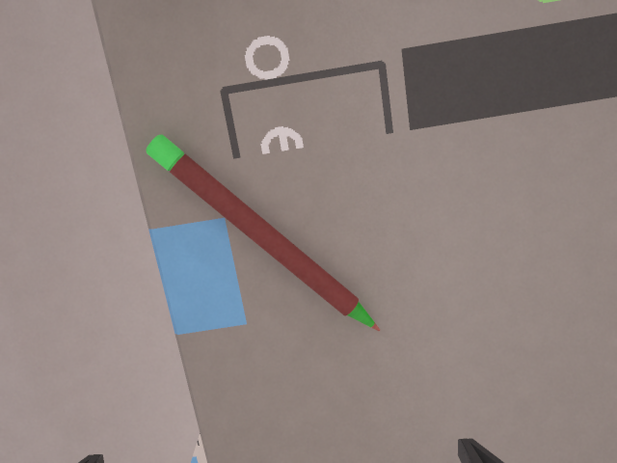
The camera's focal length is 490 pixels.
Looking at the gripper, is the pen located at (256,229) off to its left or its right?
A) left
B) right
A
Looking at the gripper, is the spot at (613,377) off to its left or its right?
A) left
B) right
B
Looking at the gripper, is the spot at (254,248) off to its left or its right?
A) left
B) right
A
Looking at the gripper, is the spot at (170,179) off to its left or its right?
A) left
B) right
A
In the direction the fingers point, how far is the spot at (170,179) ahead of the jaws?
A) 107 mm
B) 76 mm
A
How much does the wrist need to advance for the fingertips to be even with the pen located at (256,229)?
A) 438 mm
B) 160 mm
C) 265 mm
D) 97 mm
D
